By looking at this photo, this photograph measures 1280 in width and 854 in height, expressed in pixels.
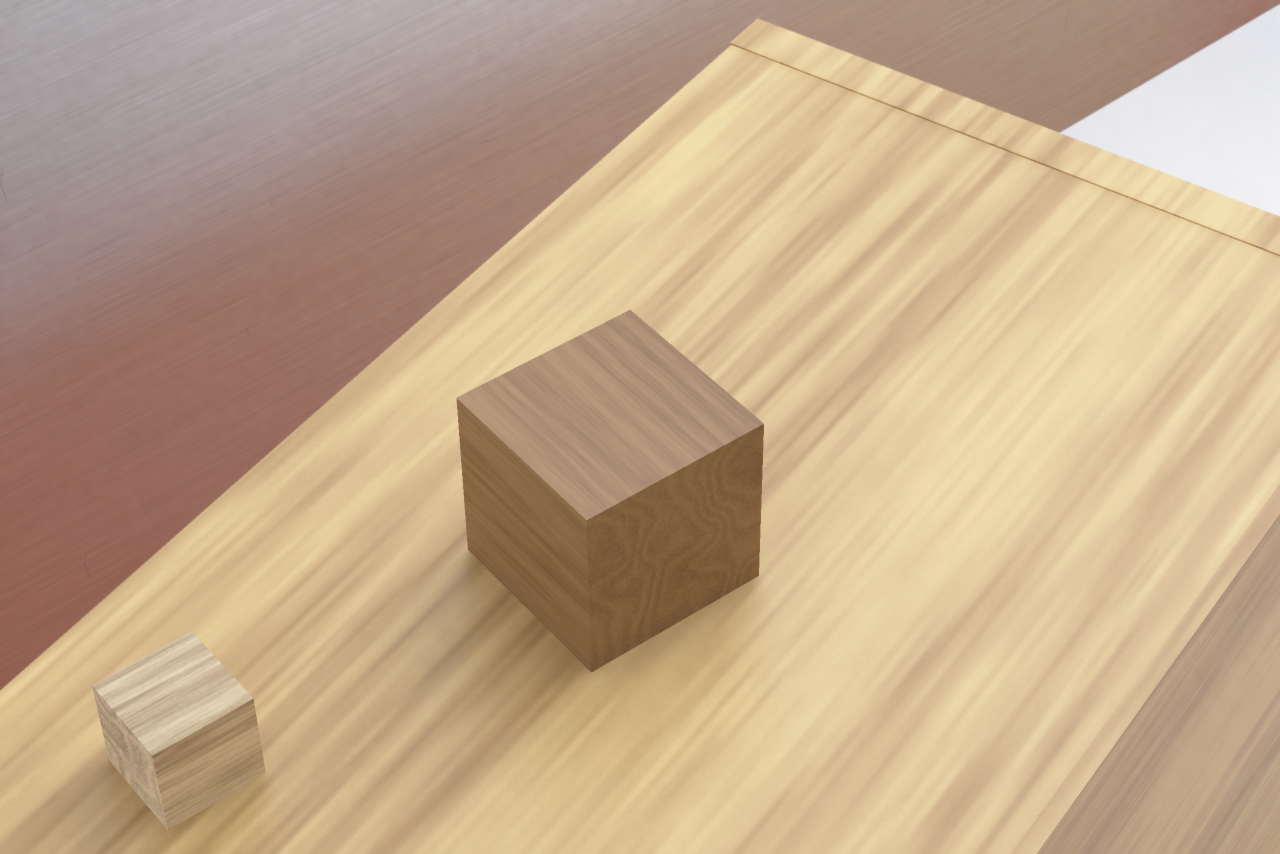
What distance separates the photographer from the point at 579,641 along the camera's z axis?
0.54 m

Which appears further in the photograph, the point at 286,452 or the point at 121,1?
the point at 121,1

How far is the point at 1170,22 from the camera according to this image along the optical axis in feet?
4.81

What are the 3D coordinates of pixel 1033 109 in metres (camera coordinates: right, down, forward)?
(0.213, -0.172, 1.419)

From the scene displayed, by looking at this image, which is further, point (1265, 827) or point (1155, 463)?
point (1265, 827)

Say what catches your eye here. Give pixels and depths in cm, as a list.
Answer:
- block (180,729): 50.0 cm

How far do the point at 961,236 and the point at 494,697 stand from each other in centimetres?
18.3

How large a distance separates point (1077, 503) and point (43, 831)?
229 mm

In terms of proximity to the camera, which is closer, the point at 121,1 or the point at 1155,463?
the point at 1155,463

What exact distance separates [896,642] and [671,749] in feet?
0.18

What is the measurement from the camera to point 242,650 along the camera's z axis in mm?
544

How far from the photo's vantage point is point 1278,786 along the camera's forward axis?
709 millimetres

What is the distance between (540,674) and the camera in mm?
539

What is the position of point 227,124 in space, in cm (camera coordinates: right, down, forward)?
(-16.2, -11.8, 102.9)

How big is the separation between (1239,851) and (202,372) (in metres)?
0.54

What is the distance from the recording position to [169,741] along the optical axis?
49.8 cm

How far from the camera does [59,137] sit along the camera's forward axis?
975 millimetres

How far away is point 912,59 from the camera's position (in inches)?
51.89
